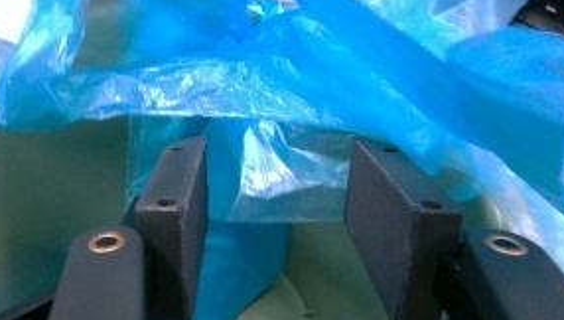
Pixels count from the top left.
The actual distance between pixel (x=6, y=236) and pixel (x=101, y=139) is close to 6.8 cm.
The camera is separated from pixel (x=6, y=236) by 18.7 cm.
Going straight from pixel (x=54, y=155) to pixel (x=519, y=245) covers 20.7 cm.
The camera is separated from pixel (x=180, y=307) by 7.8 cm.
